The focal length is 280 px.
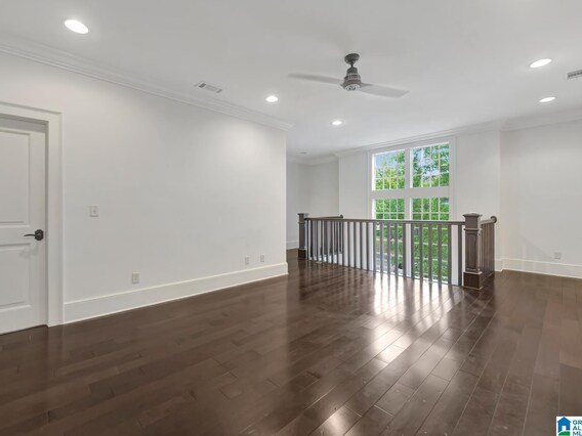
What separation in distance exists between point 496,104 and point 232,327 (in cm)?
491

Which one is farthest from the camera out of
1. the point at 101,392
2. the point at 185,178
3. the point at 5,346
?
the point at 185,178

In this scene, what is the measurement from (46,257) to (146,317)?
45.6 inches

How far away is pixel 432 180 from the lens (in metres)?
6.17

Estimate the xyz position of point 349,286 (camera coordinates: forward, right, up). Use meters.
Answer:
(4.18, 0.87, -1.02)

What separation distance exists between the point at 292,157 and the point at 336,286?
501 cm

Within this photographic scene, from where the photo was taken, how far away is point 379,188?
702 centimetres

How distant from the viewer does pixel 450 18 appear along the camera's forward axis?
233 centimetres

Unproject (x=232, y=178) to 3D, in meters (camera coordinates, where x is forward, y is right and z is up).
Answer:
(4.18, -0.91, 0.60)

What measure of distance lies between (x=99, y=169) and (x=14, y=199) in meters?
0.78

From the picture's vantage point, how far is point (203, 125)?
3.84 m

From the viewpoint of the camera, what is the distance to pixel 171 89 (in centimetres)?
343

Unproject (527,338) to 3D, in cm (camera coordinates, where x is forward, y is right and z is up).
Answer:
(254, 209, -107)

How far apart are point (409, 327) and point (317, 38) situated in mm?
2865

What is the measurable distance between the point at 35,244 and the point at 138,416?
7.38 feet

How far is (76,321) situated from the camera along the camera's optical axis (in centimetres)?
276

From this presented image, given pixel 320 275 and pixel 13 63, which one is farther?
pixel 320 275

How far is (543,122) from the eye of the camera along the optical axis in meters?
4.94

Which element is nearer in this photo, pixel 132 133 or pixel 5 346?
pixel 5 346

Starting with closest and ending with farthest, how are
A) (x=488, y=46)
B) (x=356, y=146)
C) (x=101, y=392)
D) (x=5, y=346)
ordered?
(x=101, y=392) < (x=5, y=346) < (x=488, y=46) < (x=356, y=146)

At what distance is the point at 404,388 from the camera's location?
1798mm

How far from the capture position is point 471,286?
4116 millimetres
